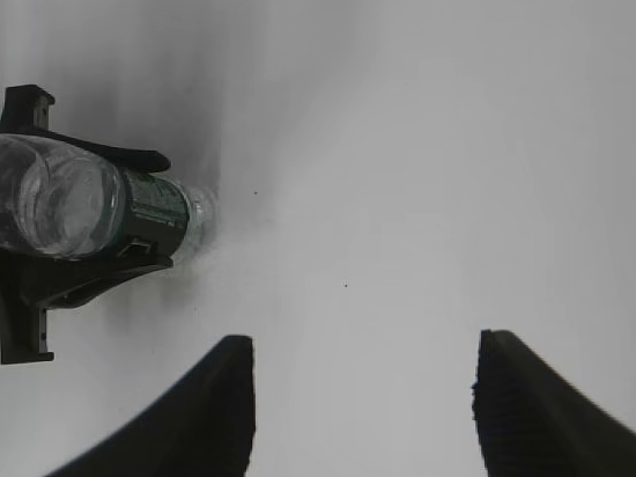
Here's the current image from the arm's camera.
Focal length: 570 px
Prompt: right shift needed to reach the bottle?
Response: No.

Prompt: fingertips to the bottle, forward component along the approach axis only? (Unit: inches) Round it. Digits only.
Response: 6

